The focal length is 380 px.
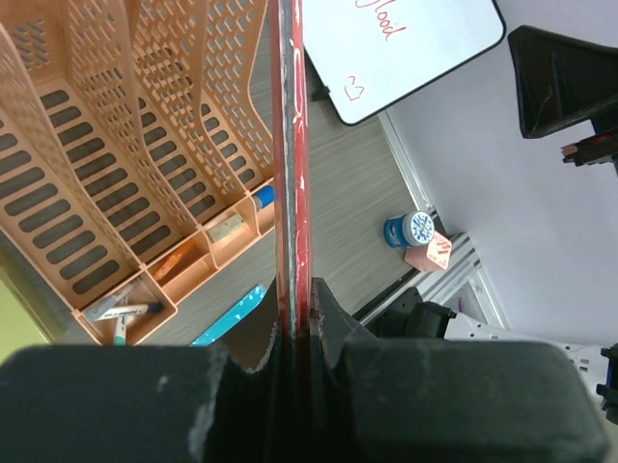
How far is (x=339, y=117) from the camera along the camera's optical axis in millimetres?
680

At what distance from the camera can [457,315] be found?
0.566 metres

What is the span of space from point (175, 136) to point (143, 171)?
89mm

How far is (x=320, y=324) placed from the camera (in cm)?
9.4

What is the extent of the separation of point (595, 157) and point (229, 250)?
16.93 inches

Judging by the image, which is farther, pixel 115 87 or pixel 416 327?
pixel 416 327

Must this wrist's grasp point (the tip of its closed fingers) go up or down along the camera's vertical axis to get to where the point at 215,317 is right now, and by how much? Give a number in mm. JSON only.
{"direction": "down", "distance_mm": 104}

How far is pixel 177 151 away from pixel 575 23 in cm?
60.6

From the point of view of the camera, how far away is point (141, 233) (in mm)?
507

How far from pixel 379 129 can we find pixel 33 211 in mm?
596

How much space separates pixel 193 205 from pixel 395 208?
0.399m

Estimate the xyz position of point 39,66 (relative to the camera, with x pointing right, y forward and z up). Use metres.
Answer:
(-0.325, 0.449, 0.201)

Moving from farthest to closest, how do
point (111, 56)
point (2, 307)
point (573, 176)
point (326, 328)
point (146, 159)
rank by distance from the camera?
point (573, 176), point (146, 159), point (111, 56), point (2, 307), point (326, 328)

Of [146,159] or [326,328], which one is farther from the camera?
[146,159]

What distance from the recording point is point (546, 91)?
23.9 centimetres

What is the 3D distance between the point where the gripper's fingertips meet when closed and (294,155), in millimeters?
73

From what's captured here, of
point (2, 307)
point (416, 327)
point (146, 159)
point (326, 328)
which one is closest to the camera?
point (326, 328)

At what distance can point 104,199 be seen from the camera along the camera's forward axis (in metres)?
0.490

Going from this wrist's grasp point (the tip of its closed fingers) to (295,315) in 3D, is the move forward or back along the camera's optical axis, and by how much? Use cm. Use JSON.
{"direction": "back", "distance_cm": 5.0}

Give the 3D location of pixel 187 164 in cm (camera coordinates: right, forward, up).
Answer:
(-17.8, 55.1, 10.1)

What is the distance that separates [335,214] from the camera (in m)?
0.679

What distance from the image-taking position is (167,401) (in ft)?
0.100

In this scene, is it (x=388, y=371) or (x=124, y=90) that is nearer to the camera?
(x=388, y=371)

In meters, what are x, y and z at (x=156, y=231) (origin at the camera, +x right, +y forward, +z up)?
(-0.209, 0.517, 0.004)

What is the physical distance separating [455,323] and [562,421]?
0.577 m

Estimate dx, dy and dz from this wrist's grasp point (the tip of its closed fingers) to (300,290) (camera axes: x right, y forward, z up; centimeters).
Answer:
(0.1, -5.1, 0.3)

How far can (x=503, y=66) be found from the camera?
2.078 ft
